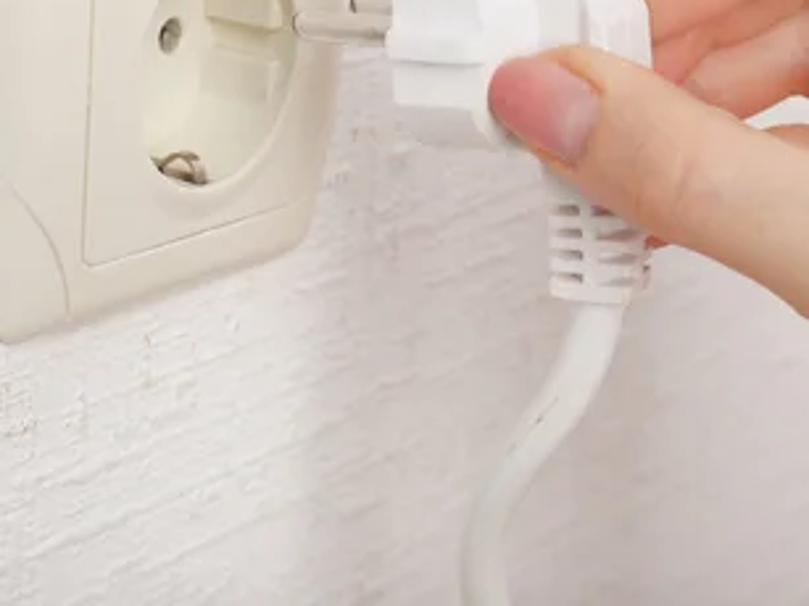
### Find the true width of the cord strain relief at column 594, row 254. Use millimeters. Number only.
15

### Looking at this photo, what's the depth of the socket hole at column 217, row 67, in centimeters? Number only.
44.2

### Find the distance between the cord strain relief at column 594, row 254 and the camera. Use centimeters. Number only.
43.5

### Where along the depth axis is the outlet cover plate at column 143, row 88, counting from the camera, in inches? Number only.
16.7

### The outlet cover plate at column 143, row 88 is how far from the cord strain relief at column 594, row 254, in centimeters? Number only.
7.5

